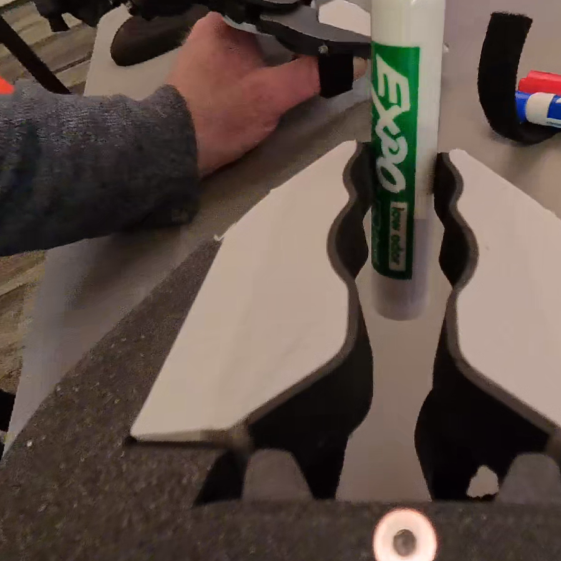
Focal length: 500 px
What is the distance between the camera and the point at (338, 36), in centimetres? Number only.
27.0
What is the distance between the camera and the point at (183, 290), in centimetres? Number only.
8.9
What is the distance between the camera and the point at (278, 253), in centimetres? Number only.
9.3
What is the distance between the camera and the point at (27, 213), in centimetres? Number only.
29.9
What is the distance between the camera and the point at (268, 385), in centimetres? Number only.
7.3
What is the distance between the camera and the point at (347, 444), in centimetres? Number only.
19.9
